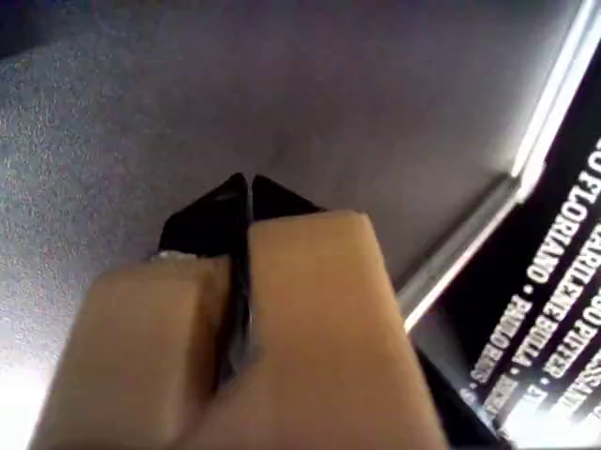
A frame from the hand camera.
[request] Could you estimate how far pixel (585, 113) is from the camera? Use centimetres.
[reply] 53.3 centimetres
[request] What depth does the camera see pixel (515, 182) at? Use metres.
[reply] 0.530 metres
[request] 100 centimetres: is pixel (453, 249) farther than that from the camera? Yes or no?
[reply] No
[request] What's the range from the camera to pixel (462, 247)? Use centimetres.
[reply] 47.7 centimetres
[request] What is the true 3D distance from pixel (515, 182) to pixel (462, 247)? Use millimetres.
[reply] 116 millimetres
